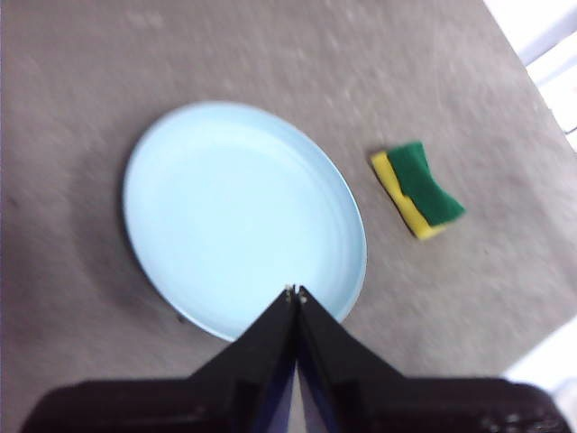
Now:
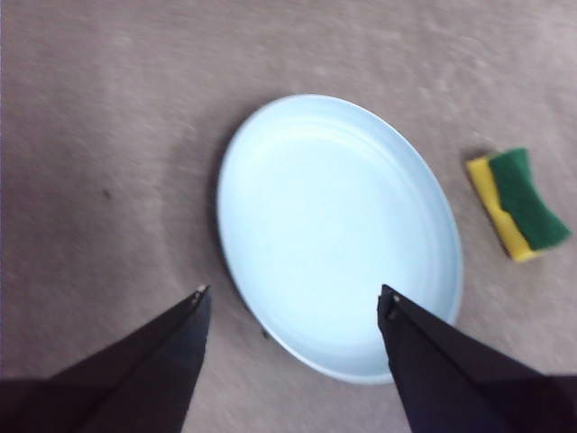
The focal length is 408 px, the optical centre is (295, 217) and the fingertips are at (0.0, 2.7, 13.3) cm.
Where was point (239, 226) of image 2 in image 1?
[149, 224]
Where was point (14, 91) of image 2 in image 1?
out of view
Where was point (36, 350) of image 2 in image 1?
out of view
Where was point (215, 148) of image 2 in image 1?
[124, 156]
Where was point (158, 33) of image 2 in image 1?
[64, 57]
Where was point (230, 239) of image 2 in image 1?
[139, 239]
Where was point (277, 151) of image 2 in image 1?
[185, 156]
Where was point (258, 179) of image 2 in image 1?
[166, 182]
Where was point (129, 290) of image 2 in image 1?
[39, 289]
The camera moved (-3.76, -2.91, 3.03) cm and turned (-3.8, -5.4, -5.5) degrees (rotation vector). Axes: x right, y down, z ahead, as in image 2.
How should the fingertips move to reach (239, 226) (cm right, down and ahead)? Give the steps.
Same point in image 1: (149, 224)
Lens distortion: small
With the camera's turn undone = (149, 224) rotated by (3.8, 5.4, 5.5) degrees = (192, 185)
Shift in x = 192 - 239 = -47 px
Pixels from centre = 192 - 295 = -103 px
Depth = (focal length * move right - pixels from centre * move ahead) / shift = (408 * (-3.76) - (-103) * 3.03) / (-47) = (-1534.08 - (-312.09)) / (-47) = -1221.99 / (-47) = 26.0 cm
Right of the camera = (x - centre x) * depth / focal length = (239 - 295) * 26.0 / 408 = -3.6 cm
Down from the camera = (y - centre y) * depth / focal length = (226 - 217) * 26.0 / 408 = 0.6 cm
From the fingertips = (right, down, depth) - fingertips = (-3.6, 0.6, 26.0) - (0.0, 2.7, 13.3) = (-3.6, -2.1, 12.7) cm
Between the fingers? no
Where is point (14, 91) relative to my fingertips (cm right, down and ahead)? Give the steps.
Same point in image 1: out of view, so can't triangulate
Depth: about 23.4 cm
Right of the camera = (x - centre x) * depth / focal length = (14 - 295) * 23.4 / 408 = -16.1 cm
Down from the camera = (y - centre y) * depth / focal length = (91 - 217) * 23.4 / 408 = -7.2 cm
From the fingertips = (right, down, depth) - fingertips = (-16.1, -7.2, 23.4) - (0.0, 2.7, 13.3) = (-16.1, -9.9, 10.1) cm
Between the fingers? no
